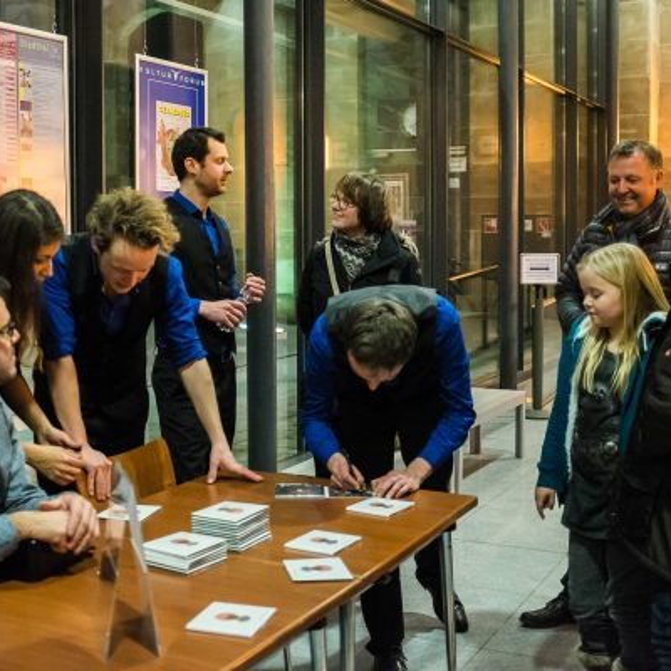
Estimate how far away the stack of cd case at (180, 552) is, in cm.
253.3
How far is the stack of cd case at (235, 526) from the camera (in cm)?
272.0
